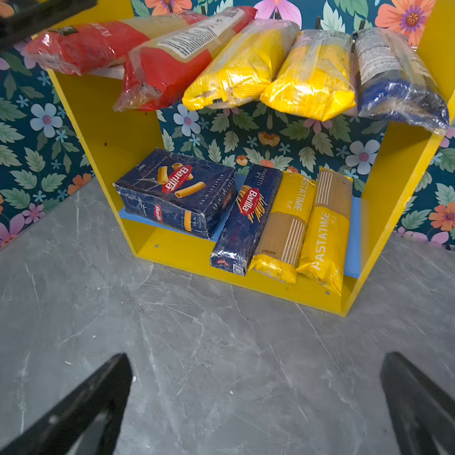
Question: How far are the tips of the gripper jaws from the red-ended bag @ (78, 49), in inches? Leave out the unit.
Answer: 13.9

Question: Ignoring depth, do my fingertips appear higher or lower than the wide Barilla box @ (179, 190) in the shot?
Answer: lower

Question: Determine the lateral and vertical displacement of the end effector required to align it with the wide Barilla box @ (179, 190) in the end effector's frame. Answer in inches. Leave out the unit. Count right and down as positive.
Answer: [-5.5, 3.3]

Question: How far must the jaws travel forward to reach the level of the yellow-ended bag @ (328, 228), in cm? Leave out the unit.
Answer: 33.0

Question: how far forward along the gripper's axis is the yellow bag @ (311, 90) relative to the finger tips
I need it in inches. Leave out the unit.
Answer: 7.3

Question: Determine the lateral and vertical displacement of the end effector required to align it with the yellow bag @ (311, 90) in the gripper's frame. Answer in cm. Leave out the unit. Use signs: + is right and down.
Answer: [5.2, -8.1]

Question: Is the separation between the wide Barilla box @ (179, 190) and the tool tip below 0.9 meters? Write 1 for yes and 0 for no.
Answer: 1

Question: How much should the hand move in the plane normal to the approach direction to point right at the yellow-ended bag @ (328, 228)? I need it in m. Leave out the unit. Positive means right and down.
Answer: [0.132, 0.127]

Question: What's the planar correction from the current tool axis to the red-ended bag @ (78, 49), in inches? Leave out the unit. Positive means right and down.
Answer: [-7.6, -4.6]

